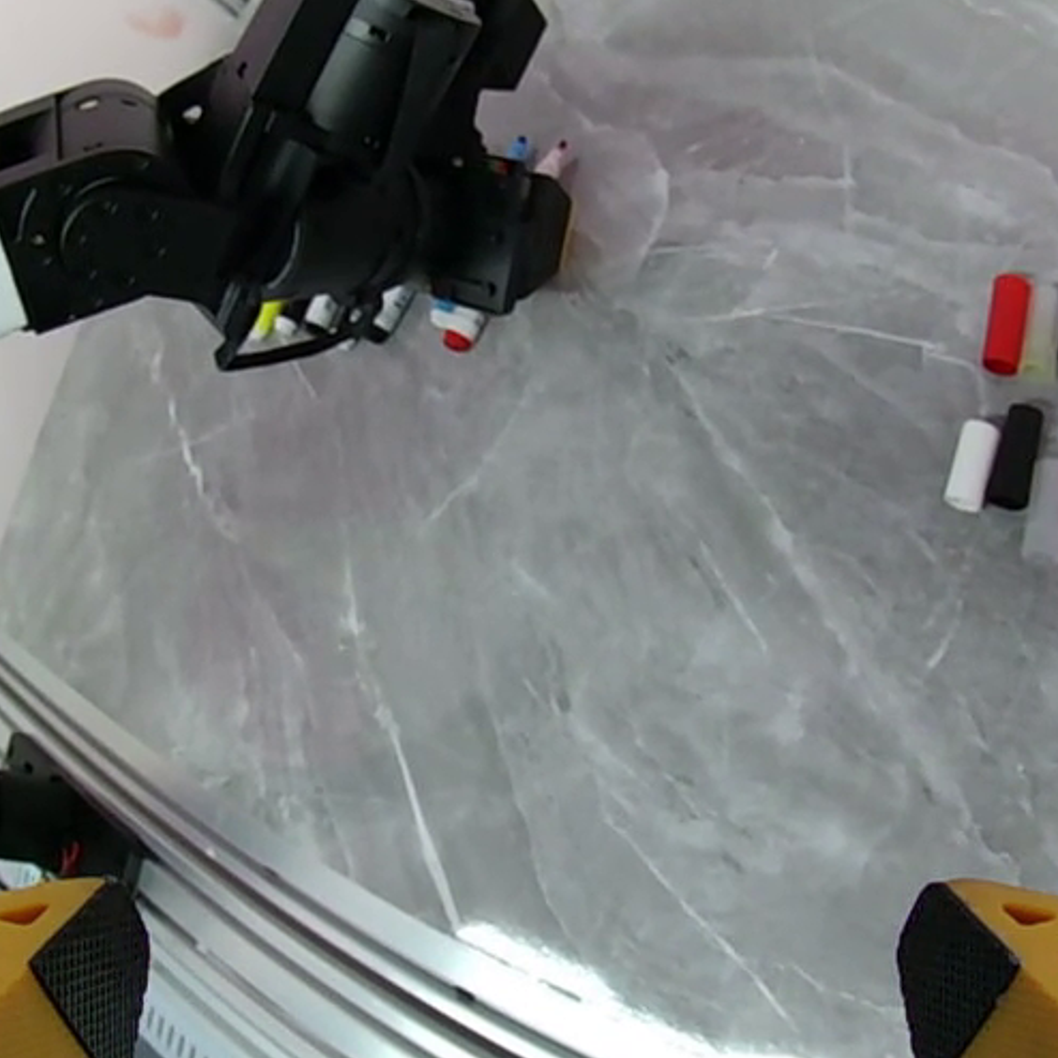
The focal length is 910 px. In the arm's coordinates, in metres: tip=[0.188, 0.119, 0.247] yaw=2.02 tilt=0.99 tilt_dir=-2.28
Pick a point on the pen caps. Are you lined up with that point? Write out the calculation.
Pen caps: at (1016, 457)
Going straight down, the gripper lands at: (883, 862)
Error right in the picture ≈ 0.068 m
Error up in the picture ≈ 0.135 m
Picture right, in the arm's axes = (cos(yaw), sin(yaw)) = (cos(2.02), sin(2.02)) = (-0.434, 0.901)
Picture up, in the arm's axes = (-sin(yaw), cos(yaw)) = (-0.901, -0.434)
Move = error right · picture right + error up · picture up = 0.068 · (-0.434, 0.901) + 0.135 · (-0.901, -0.434) = (-0.151, 0.003) m
Target = tip + move = (0.188, 0.119) + (-0.151, 0.003) = (0.037, 0.122) m
Length of the move = √((-0.151)² + 0.003²) = 0.151 m
Lined up (within 0.02 m)? 0.151 ≥ 0.02, so no
